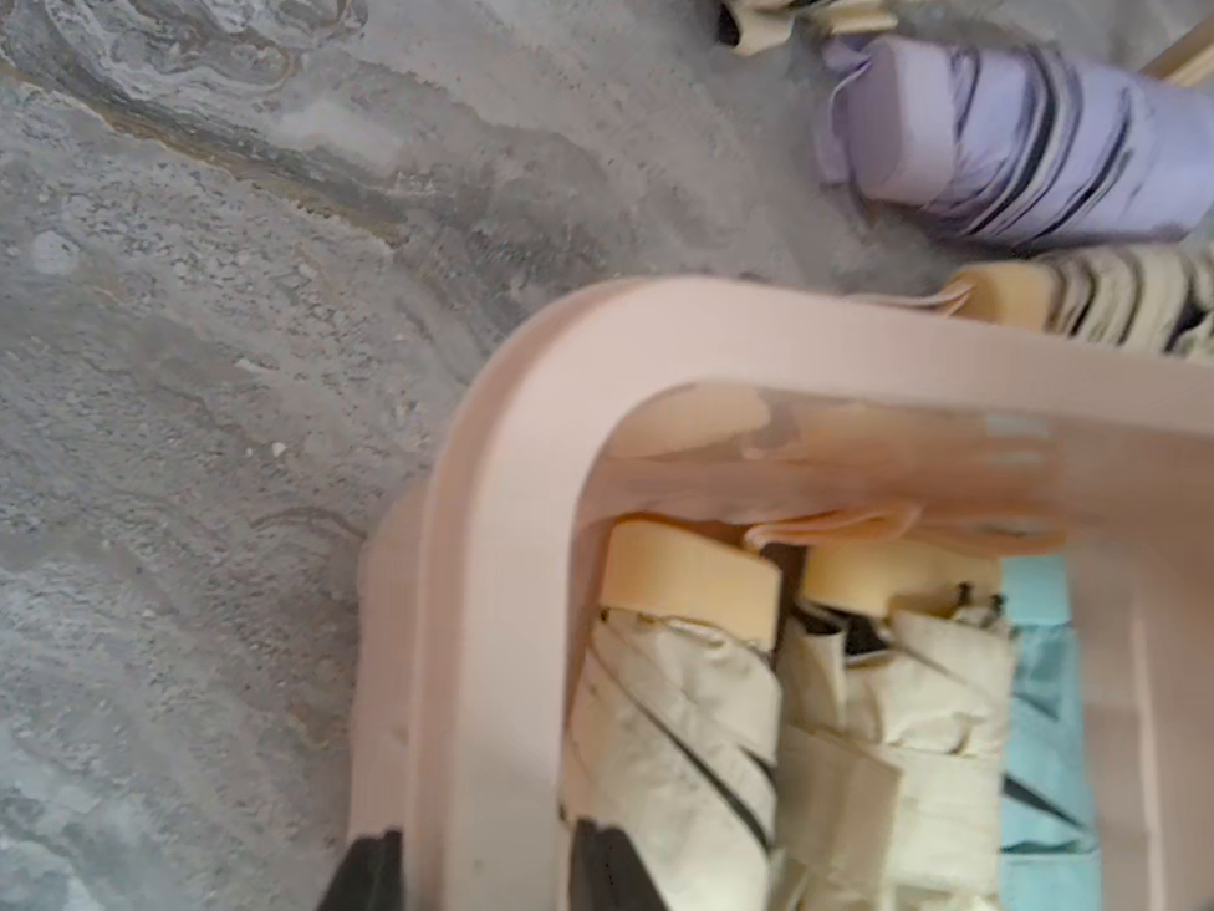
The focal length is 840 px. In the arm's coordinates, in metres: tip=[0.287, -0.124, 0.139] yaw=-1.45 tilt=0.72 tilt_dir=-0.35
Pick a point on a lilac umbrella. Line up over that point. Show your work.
Lilac umbrella: at (1033, 148)
Spot straight below the gripper: (488, 862)
Error right in the image ≈ 0.229 m
Error up in the image ≈ 0.153 m
Image right, in the arm's axes = (cos(yaw), sin(yaw)) = (cos(-1.45), sin(-1.45)) = (0.121, -0.993)
Image up, in the arm's axes = (-sin(yaw), cos(yaw)) = (0.993, 0.121)
Move = error right × image right + error up × image up = 0.229 × (0.121, -0.993) + 0.153 × (0.993, 0.121) = (0.180, -0.209) m
Target = tip + move = (0.287, -0.124) + (0.180, -0.209) = (0.467, -0.333) m
Length of the move = √(0.180² + (-0.209)²) = 0.276 m
Lined up already (within 0.02 m)? 0.276 ≥ 0.02, so no
